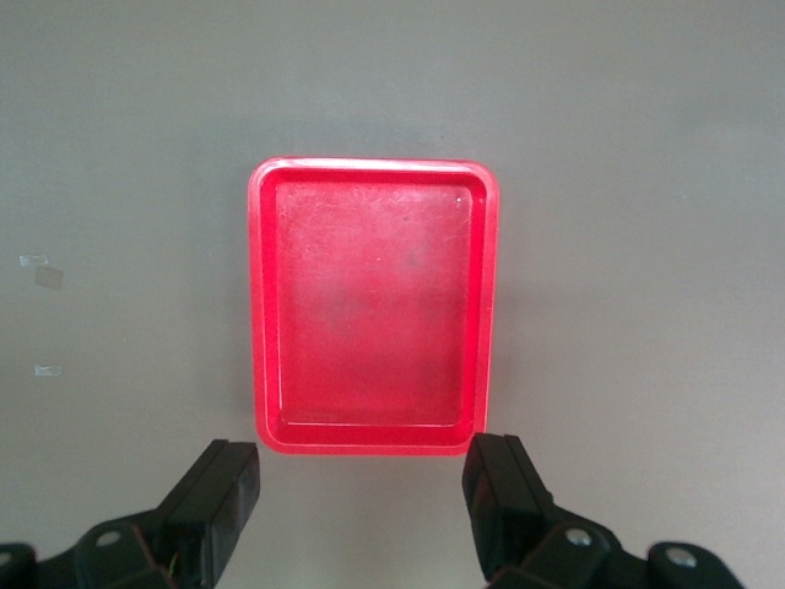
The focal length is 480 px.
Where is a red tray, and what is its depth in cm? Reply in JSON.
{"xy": [374, 250], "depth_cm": 53.5}
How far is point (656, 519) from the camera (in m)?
0.60
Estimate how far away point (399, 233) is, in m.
0.53
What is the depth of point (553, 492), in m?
0.59
